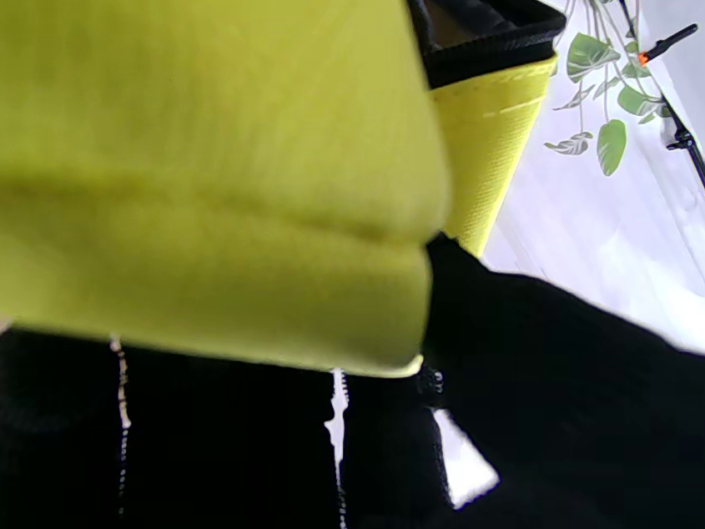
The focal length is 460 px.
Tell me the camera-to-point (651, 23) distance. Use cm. 84.4
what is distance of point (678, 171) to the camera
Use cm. 85.6
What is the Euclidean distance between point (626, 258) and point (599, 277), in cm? 7.1
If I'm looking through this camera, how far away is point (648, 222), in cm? 83.2
